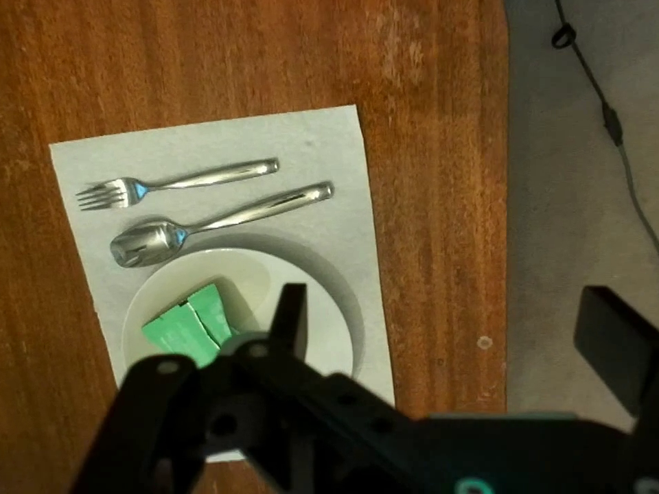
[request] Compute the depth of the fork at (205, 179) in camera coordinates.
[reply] Maybe 45.8cm.
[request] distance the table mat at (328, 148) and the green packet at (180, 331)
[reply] They're about 21.9cm apart.
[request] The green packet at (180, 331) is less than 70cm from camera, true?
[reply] yes
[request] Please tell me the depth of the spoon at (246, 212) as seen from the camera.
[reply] Its depth is about 46.4cm.
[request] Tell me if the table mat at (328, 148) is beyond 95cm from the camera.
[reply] no
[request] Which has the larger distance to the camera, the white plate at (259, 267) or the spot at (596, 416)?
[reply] The spot at (596, 416) is the more distant one.
